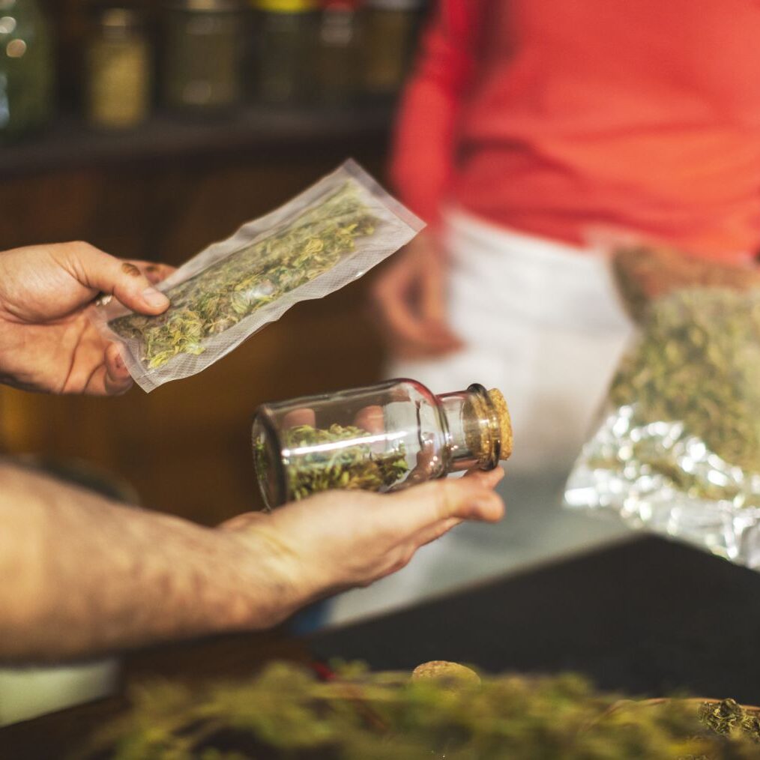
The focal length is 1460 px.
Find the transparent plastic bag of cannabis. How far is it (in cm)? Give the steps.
Position in the image: (262, 274)
Edges: (123, 357), (392, 199)
Size in the image = sqrt((392 - 123)^2 + (357 - 199)^2) = 312 px
Physical size: about 18.5 cm
Distance from the camera = focal length * physical size / size in the image = 1460 * 18.5 / 312 = 86.6 cm
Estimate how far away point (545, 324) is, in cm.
125.9
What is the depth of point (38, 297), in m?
0.903
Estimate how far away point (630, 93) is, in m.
1.178
